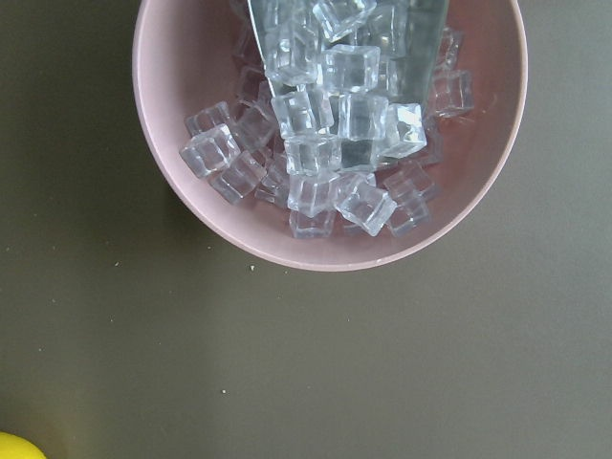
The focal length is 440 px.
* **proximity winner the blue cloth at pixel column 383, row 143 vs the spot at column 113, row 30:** No blue cloth visible.
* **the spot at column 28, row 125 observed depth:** 308 millimeters.
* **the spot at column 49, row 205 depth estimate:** 316 millimeters.
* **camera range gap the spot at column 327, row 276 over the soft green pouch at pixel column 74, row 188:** Not visible.
